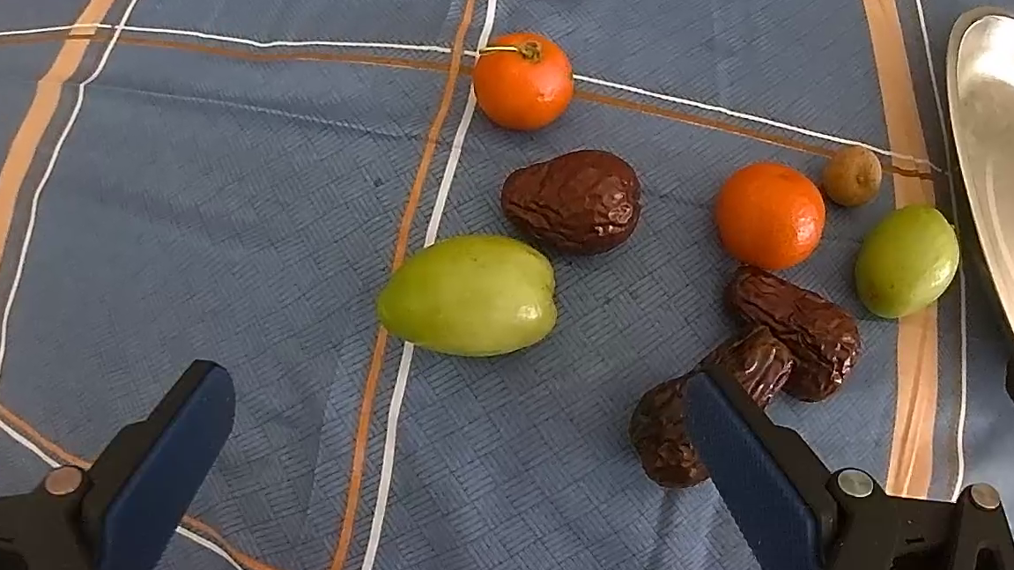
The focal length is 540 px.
**Question:** The green fruit at (477,295) width?
**Answer:** 3.5 cm

**Question:** how big is the green fruit at (477,295) lengthwise
**Answer:** 5.1 cm

**Question:** From where this photo was taken, how far away is the green fruit at (477,295)?
**Answer:** 15.0 cm

